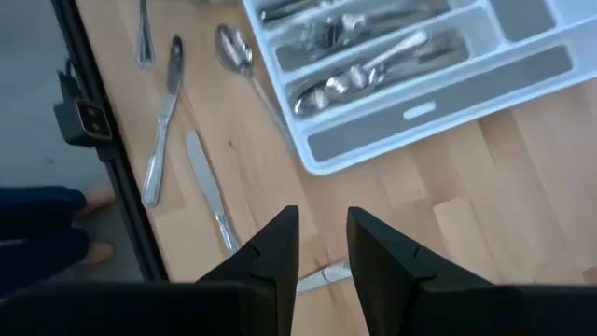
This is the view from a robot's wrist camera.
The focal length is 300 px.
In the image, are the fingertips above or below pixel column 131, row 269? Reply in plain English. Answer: The fingertips appear above pixel column 131, row 269 in the image.
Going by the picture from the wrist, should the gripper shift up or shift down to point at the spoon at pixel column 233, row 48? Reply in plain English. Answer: Move up in the image.
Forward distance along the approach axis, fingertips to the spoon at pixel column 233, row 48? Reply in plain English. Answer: Around 299mm to go.
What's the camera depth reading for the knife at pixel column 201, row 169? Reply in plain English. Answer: Roughly 371mm from the viewpoint.
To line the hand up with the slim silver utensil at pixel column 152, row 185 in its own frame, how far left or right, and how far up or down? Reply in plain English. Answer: You'd move 189mm to the left and 94mm down.
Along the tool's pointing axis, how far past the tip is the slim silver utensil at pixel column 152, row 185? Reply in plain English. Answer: About 242mm, forward only.
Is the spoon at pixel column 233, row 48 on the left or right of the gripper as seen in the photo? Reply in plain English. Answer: For the spoon at pixel column 233, row 48, it's left.
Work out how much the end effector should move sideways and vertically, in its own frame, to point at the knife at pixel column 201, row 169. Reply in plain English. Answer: The gripper should go 129mm to the left and 76mm down.
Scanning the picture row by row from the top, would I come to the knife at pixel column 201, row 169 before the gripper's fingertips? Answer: Yes.
